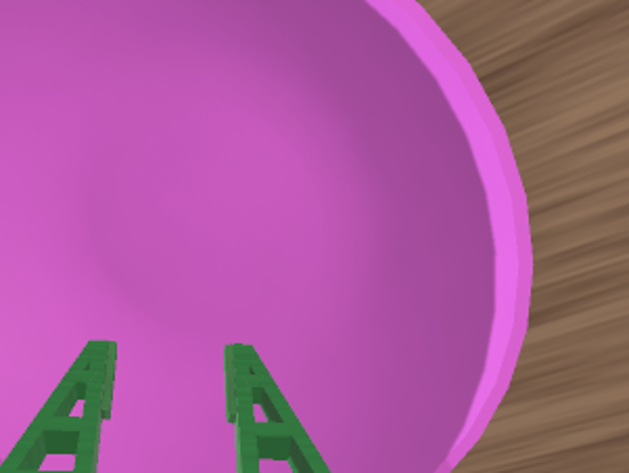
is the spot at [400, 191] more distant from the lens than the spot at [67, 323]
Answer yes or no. no
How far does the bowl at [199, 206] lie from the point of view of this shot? 230 mm
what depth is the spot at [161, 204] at 231 mm
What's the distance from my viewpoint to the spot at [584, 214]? 220 mm
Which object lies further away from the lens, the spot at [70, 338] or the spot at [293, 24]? the spot at [70, 338]
